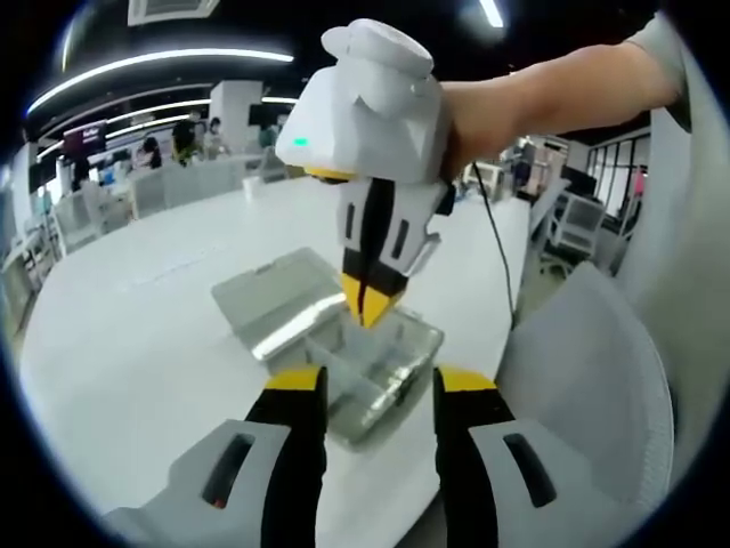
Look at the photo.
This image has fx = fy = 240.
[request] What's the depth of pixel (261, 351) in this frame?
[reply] 22.0cm
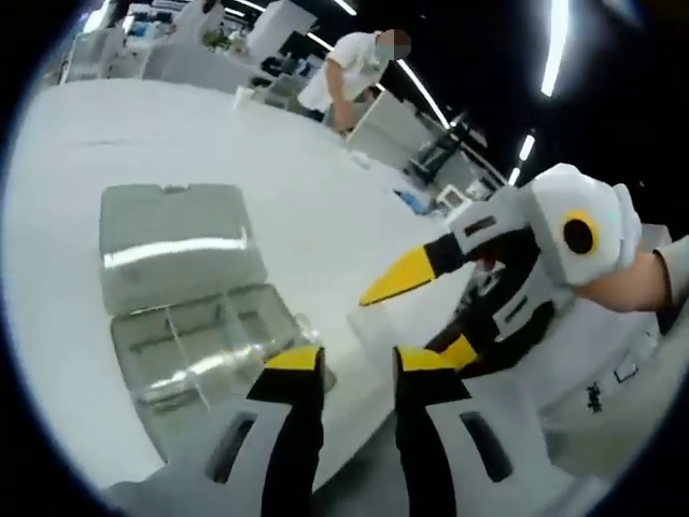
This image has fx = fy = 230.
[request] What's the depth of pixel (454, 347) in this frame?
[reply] 12.3cm
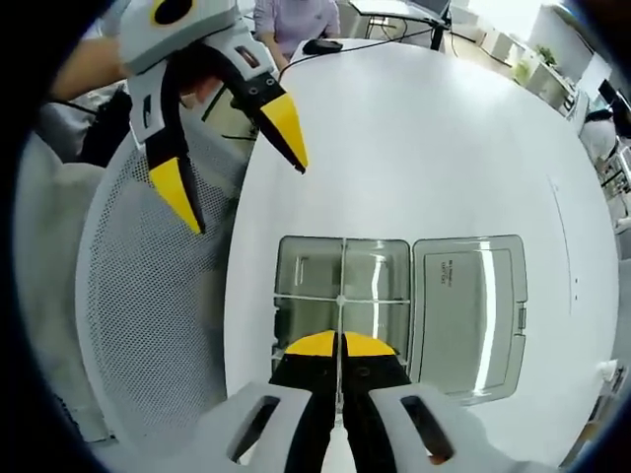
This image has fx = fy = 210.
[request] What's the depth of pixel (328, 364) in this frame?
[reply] 7.3cm
